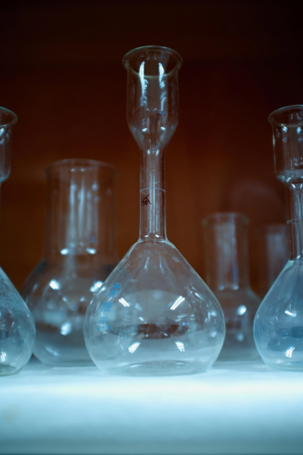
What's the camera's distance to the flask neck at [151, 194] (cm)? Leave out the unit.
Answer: 36.5
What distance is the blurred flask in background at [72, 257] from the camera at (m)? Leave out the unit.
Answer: 0.410
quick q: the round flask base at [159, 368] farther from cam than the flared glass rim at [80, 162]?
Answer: no
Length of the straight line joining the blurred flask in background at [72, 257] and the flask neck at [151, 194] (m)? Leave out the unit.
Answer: 0.077
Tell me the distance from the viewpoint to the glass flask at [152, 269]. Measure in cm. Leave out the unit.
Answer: 34.3
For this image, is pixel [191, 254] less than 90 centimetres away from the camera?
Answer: yes
